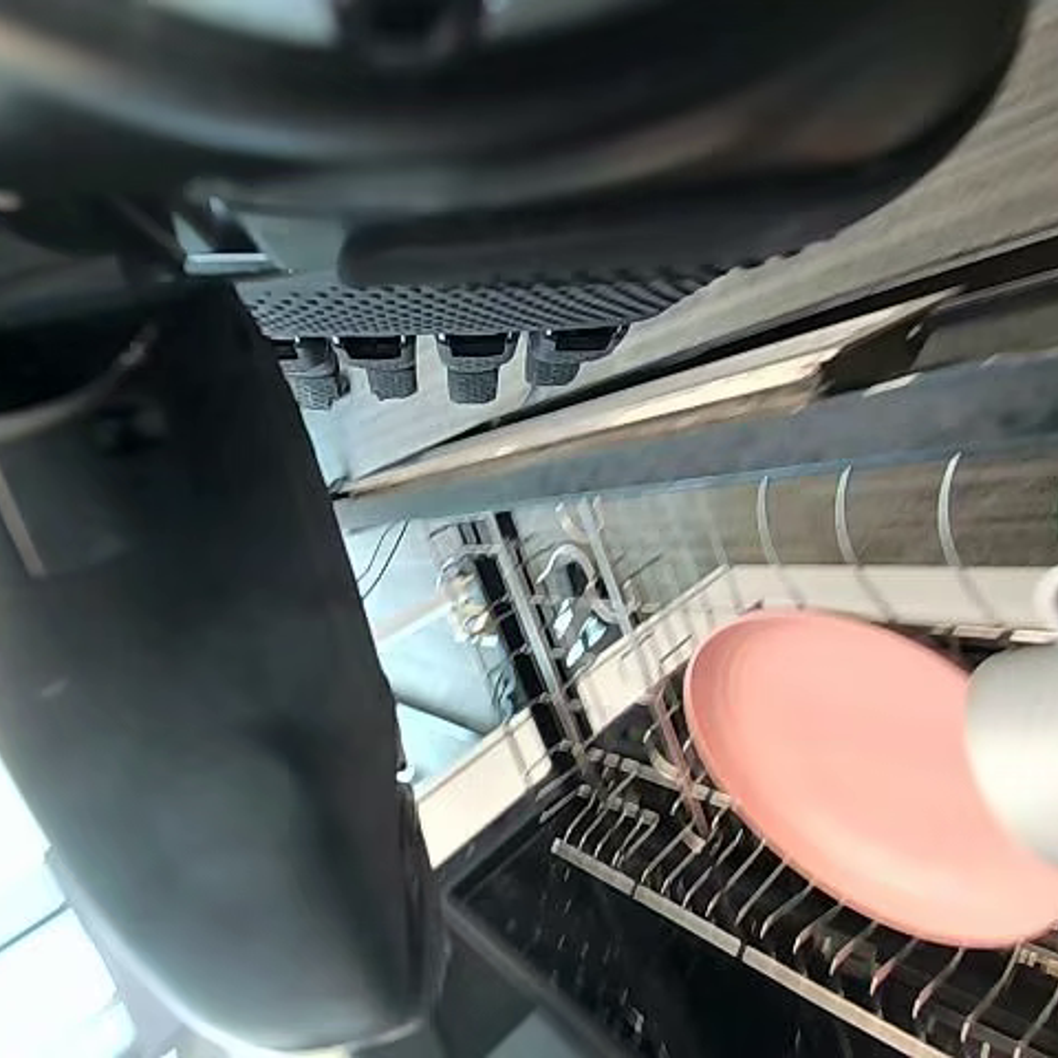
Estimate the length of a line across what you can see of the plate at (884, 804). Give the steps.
Physical size ≈ 19.7 cm
Edge pixels: (773, 611), (965, 946)
Apparent size = √((965 - 773)² + (946 - 611)²) = 386 px
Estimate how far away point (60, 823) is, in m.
0.059
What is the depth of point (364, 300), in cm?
7.6
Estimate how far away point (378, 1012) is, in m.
0.075
